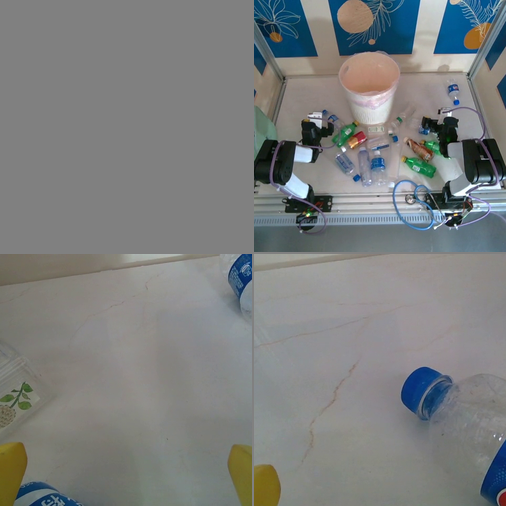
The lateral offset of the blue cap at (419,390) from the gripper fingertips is 6 millimeters to the right.
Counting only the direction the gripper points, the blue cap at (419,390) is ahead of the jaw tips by 67 millimeters.
